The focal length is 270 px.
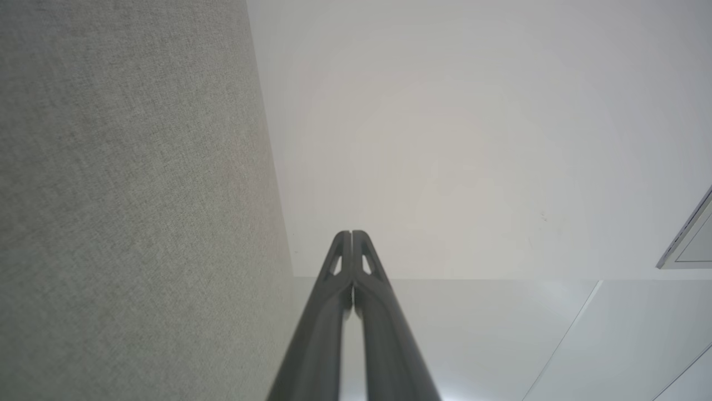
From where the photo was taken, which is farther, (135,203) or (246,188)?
(246,188)

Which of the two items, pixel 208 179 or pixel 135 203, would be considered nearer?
pixel 135 203

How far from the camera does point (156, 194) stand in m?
0.171

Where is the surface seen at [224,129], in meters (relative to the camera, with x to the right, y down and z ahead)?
(-0.123, -0.057, 0.252)

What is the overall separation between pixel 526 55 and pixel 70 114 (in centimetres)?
55.5

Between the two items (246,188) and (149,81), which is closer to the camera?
(149,81)

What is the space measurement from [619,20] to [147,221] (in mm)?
647

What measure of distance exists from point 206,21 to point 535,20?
1.527 ft

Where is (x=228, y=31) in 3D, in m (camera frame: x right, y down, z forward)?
(-0.127, -0.158, 0.266)

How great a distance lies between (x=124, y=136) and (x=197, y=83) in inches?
3.39

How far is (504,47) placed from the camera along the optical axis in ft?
1.448

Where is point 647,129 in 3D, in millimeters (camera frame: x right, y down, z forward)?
(535, -111, 475)

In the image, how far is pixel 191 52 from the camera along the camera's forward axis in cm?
20.5

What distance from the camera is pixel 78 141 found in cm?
12.3

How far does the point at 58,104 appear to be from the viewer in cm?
11.4

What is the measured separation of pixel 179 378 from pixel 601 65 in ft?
2.206

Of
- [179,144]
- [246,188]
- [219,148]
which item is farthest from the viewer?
[246,188]

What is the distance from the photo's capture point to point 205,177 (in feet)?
0.725

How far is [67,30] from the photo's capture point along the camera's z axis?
116 millimetres

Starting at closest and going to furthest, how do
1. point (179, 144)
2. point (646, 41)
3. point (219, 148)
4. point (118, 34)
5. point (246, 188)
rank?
point (118, 34) → point (179, 144) → point (219, 148) → point (246, 188) → point (646, 41)

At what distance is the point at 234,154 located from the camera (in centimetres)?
27.1

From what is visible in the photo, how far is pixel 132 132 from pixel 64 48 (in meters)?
0.049

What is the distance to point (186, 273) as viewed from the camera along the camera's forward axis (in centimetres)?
19.8
